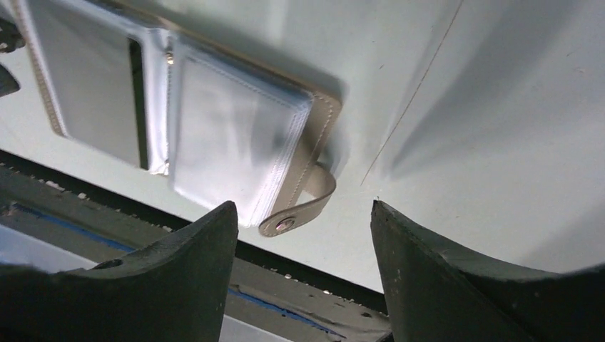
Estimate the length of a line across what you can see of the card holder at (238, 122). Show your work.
Actual size ≈ 17.0 cm
Edges: (26, 38), (335, 184)
Size in pixels = √((335 − 26)² + (184 − 38)²) = 342 px
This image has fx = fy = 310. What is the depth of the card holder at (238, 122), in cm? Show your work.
Depth = focal length × actual size / size in pixels = 310 × 17.0 / 342 = 15.4 cm
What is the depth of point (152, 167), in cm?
18.7
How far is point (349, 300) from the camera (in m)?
0.24
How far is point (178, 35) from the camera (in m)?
0.13
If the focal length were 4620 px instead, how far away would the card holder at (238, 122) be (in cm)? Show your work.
Depth = focal length × actual size / size in pixels = 4620 × 17.0 / 342 = 229.6 cm
